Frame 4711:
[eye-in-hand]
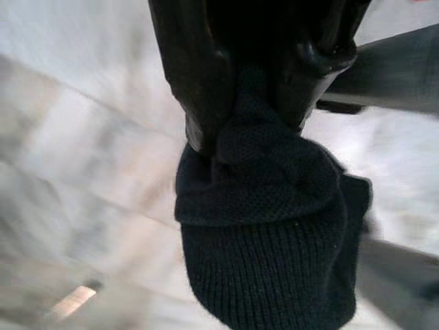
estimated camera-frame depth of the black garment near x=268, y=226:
58 mm
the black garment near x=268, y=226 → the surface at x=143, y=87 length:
771 mm
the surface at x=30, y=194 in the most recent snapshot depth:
858 mm
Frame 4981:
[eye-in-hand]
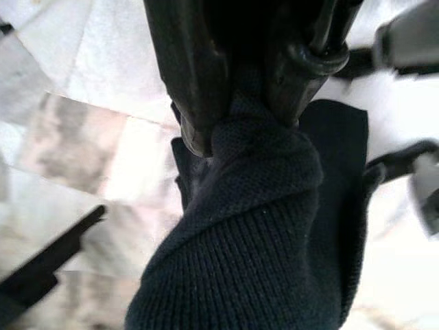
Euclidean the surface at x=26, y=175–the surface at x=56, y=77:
313 mm
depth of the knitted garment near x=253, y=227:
57 mm
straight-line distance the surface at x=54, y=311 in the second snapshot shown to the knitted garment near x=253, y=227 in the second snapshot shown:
1058 mm
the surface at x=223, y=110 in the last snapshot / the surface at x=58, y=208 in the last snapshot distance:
940 mm
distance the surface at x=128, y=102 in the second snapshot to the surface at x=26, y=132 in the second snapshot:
336 mm
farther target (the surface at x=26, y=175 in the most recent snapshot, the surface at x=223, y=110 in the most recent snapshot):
the surface at x=26, y=175 in the most recent snapshot
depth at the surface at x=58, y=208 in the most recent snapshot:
847 mm
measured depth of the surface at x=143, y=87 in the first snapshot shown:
764 mm
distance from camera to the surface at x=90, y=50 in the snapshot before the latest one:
722 mm
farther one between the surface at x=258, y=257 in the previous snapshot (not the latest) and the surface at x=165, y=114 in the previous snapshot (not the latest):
the surface at x=165, y=114 in the previous snapshot (not the latest)
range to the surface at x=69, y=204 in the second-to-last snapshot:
867 mm
